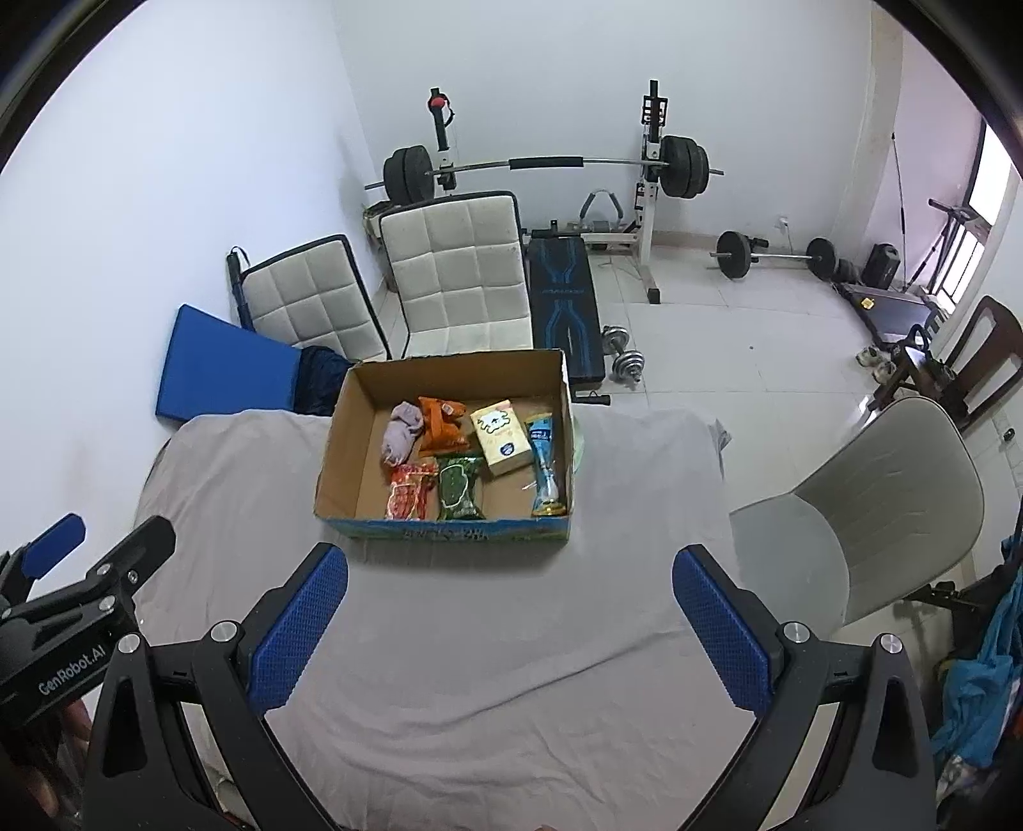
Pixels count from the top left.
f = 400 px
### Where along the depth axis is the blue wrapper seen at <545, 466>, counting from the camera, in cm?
Around 53.3 centimeters

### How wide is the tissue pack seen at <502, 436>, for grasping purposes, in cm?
Around 6.3 centimeters

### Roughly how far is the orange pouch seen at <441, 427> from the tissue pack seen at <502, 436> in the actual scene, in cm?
Around 9.4 centimeters

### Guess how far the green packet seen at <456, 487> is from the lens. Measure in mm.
Around 523 millimeters

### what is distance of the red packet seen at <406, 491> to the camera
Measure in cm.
Around 53.9 centimeters

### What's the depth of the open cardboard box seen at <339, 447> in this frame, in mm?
Around 537 millimeters

